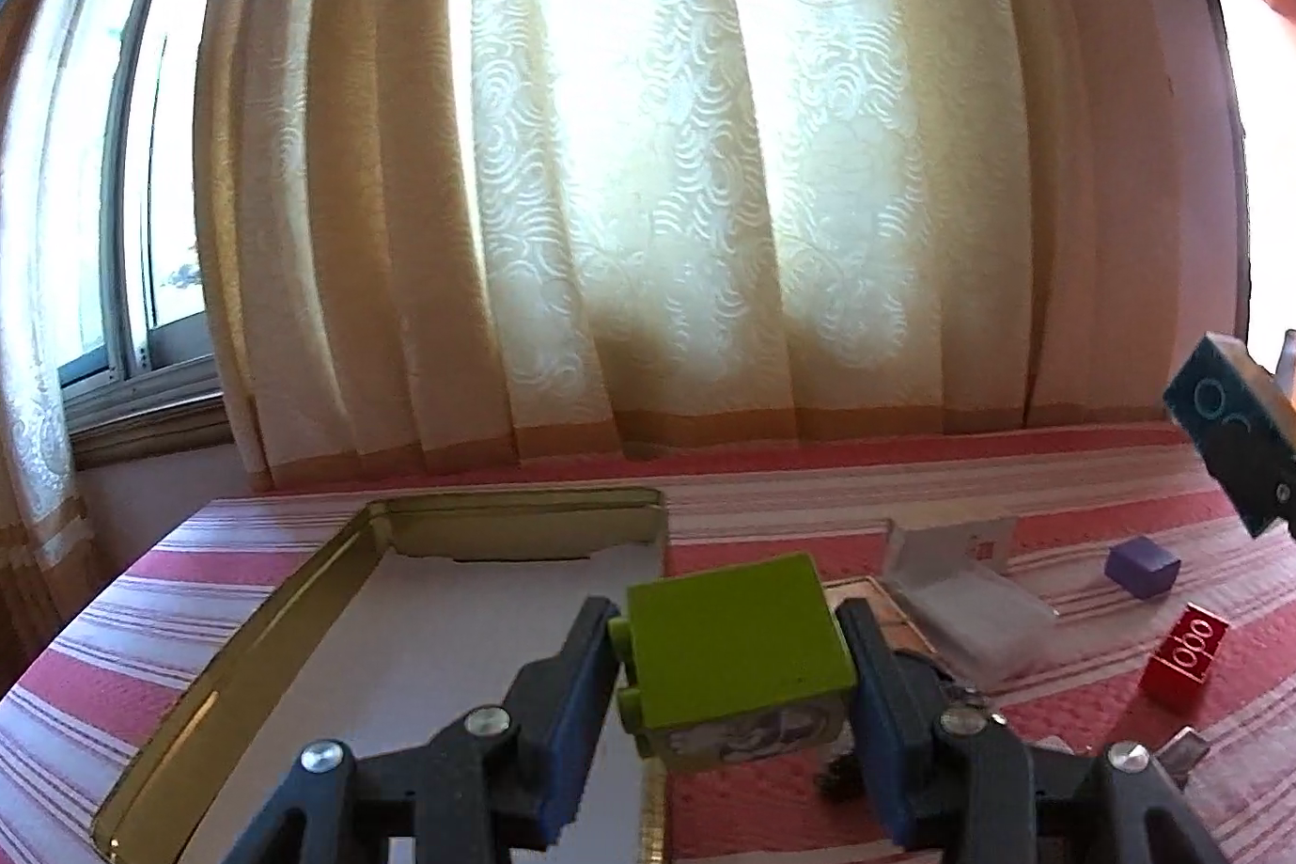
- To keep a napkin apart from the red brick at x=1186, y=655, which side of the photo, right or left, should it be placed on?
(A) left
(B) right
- (A)
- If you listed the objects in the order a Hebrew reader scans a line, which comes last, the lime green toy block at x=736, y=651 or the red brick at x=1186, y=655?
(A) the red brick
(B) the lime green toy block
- (B)
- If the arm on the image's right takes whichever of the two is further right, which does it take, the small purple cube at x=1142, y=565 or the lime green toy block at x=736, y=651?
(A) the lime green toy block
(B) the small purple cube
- (B)
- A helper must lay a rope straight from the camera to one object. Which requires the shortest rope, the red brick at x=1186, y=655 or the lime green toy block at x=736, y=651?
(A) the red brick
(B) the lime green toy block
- (B)
